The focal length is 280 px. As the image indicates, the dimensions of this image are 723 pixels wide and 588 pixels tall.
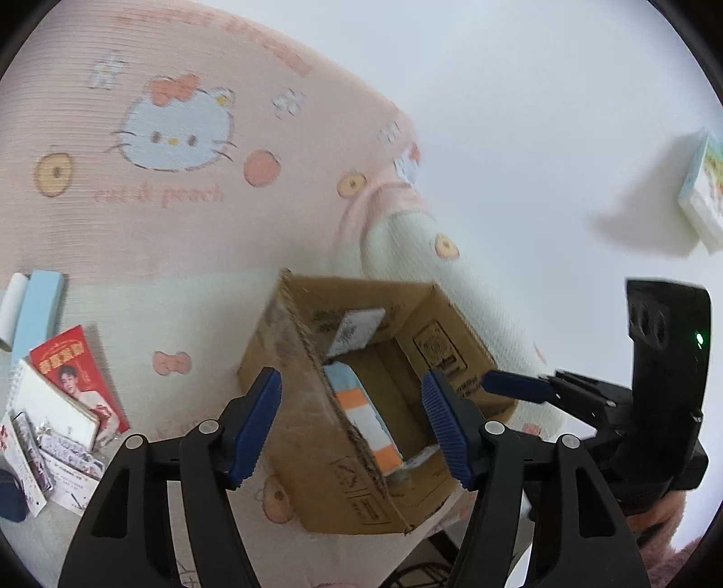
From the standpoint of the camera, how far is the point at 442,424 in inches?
3.41

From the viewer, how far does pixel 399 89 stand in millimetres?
504

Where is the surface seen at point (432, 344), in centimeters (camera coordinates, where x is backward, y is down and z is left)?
(-44.9, 7.5, -12.7)

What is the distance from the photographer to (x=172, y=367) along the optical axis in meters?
0.30

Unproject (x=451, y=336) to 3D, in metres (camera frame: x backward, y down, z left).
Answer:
(-0.428, 0.059, -0.152)

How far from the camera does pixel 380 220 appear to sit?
1.779 feet

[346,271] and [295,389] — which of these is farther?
[346,271]

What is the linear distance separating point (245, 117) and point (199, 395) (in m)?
0.41

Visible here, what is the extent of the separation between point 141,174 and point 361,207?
1.410ft

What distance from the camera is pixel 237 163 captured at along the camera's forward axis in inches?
15.05

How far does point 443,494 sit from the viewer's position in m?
0.18

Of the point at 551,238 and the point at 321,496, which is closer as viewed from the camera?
the point at 321,496

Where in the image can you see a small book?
(704, 199)

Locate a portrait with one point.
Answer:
[72, 377]

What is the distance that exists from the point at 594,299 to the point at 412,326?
364 mm

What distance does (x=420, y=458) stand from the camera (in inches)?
11.68

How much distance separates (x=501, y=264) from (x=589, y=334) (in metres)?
0.23

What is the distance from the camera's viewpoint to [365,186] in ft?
1.84

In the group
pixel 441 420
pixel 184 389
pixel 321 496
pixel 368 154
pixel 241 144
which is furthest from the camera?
pixel 368 154

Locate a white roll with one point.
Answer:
(11, 310)
